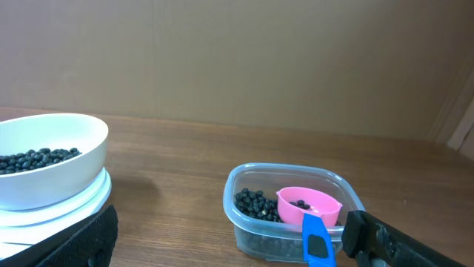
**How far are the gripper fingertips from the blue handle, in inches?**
5.3

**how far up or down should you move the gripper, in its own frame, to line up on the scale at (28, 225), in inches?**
5.4 down

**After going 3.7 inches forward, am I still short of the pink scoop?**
Yes.

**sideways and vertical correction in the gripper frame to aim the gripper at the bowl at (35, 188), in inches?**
8.4 to the left, 3.4 down

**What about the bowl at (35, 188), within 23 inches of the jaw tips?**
Yes.

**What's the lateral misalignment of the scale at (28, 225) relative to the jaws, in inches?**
9.3 to the left

